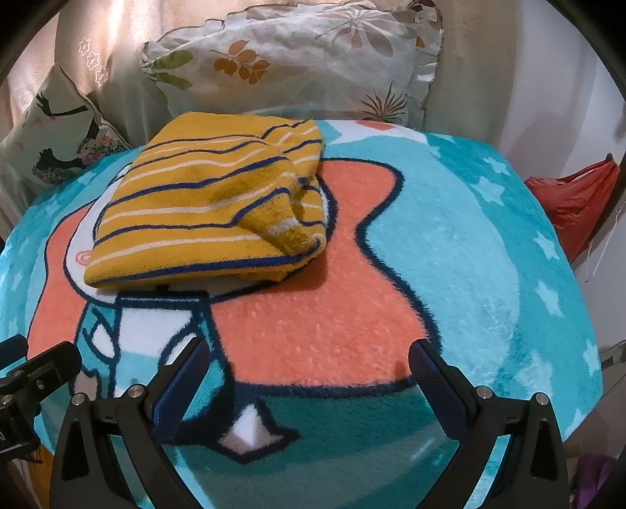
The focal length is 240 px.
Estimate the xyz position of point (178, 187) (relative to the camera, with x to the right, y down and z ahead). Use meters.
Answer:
(-0.108, -0.068, 0.172)

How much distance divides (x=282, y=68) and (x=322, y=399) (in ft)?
1.265

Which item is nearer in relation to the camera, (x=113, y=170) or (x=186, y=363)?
(x=186, y=363)

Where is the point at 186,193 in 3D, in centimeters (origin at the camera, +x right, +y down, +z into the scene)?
(-10.0, -6.2, 17.2)

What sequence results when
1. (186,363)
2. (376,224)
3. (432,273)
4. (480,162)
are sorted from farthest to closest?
1. (480,162)
2. (376,224)
3. (432,273)
4. (186,363)

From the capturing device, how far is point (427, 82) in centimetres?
26.4

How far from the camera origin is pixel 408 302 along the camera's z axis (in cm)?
16.3

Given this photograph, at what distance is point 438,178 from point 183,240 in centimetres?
27.1

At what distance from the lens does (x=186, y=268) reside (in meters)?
0.142

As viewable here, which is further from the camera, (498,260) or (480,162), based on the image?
(480,162)

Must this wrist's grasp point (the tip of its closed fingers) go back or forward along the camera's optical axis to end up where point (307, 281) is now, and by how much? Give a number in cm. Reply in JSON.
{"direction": "forward", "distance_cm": 4.6}

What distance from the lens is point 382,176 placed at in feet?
0.798

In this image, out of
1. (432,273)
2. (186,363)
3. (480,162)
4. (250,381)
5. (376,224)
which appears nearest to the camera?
(186,363)

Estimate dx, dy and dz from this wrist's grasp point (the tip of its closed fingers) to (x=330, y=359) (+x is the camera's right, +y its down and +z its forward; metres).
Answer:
(0.012, 0.019, 0.014)

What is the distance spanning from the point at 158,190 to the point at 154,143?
10.7cm

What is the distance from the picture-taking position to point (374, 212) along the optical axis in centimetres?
21.4

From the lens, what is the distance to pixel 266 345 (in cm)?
14.8

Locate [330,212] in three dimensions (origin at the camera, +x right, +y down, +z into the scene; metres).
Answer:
(0.019, -0.052, 0.217)

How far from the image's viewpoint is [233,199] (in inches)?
6.57

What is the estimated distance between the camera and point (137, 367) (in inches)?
5.28

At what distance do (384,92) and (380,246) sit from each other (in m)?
0.282

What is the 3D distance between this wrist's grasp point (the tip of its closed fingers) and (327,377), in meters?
0.031

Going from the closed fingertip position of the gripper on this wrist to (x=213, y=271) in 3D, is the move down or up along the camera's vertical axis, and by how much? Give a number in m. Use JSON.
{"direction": "up", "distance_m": 0.035}

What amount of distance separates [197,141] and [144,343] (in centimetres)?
19.6

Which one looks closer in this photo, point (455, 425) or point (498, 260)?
point (455, 425)

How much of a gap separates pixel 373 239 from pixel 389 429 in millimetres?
145

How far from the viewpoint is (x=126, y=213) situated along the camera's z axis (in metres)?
0.163
